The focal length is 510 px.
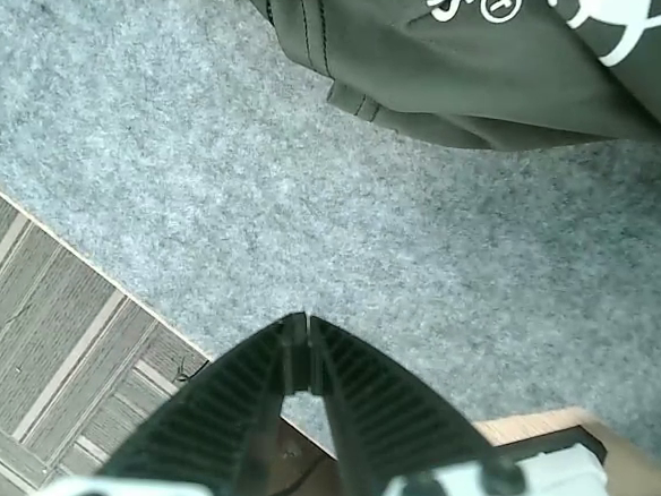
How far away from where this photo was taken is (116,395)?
0.980 meters

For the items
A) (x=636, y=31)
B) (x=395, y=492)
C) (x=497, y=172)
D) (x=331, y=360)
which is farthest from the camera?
(x=497, y=172)

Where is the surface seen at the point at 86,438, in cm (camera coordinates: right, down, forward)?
(-48.0, 37.5, 102.1)

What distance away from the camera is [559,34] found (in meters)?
0.155

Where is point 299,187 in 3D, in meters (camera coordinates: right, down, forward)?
(-0.012, -0.024, 0.204)

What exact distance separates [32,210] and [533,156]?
0.679ft

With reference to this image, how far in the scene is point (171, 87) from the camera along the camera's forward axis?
0.200 m

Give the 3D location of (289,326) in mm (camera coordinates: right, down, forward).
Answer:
(-10, 20, 127)

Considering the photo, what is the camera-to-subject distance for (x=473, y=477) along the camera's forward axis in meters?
0.076

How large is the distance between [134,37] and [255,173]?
0.224ft

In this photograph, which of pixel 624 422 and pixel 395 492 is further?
pixel 624 422

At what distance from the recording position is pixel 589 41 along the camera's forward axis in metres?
0.150

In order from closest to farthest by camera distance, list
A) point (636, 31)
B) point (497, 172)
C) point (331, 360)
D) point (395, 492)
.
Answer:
1. point (395, 492)
2. point (331, 360)
3. point (636, 31)
4. point (497, 172)

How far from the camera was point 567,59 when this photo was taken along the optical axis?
0.157 m

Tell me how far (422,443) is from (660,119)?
5.38 inches

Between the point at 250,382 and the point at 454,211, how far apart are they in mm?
122

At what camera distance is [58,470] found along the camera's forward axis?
1051 millimetres

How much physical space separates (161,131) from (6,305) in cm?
91.6

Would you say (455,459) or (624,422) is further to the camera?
(624,422)

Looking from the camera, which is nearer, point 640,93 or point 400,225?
point 640,93

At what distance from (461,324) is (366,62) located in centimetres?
11.0

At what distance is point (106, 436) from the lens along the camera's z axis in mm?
1015

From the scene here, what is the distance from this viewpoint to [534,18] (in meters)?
0.155
